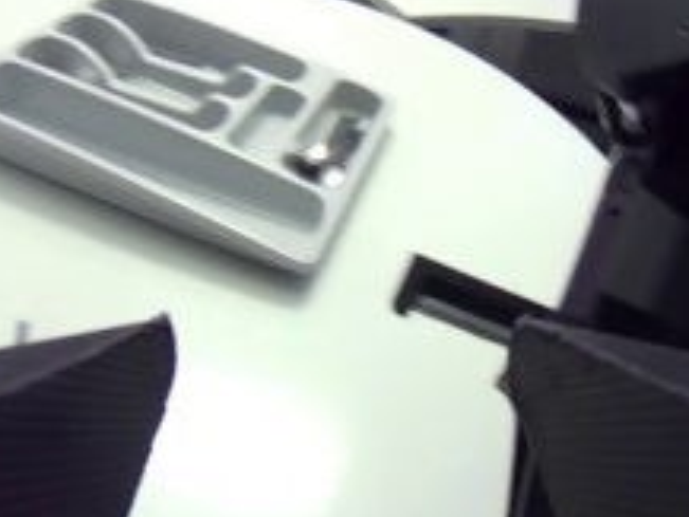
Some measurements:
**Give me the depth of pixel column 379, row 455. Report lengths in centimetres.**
Its depth is about 45.9cm.

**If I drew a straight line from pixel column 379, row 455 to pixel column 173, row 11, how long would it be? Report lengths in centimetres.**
Looks like 53.2cm.

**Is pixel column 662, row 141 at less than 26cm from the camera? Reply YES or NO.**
YES

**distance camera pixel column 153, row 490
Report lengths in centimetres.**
Approximately 40.5cm.

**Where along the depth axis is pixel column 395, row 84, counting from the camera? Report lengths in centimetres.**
I'd estimate 82.8cm.

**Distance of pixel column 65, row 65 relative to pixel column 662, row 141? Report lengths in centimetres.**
roughly 61.8cm

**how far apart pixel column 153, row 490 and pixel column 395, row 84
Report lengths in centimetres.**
Estimated: 57.2cm.

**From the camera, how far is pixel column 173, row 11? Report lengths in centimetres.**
74.1cm or so.

